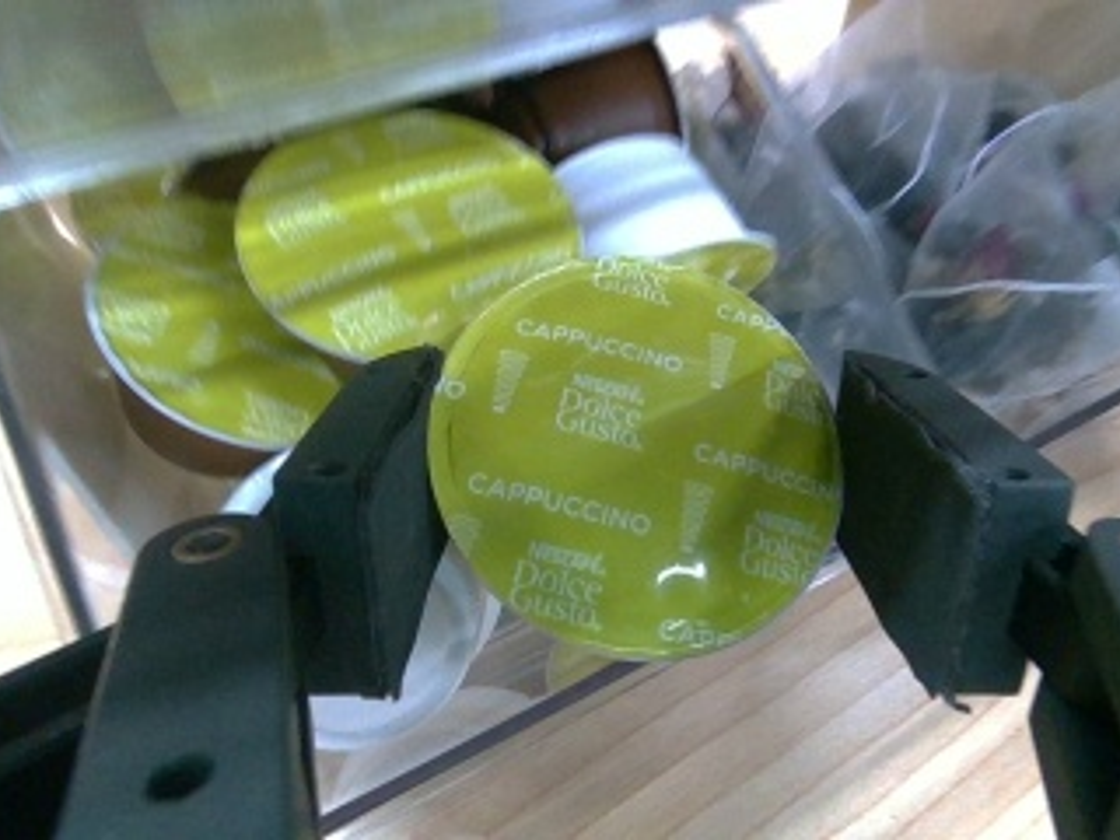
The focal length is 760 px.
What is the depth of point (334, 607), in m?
0.072
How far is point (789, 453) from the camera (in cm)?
8.8
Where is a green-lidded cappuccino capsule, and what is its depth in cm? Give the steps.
Pixel: (621, 411)
Endpoints: (428, 458), (838, 458)
Apparent span = 838 - 428 = 410 px
Physical span ≈ 4.7 cm
Depth = focal length · physical span / apparent span = 760 · 4.7 / 410 = 8.7 cm
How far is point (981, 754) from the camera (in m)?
0.170
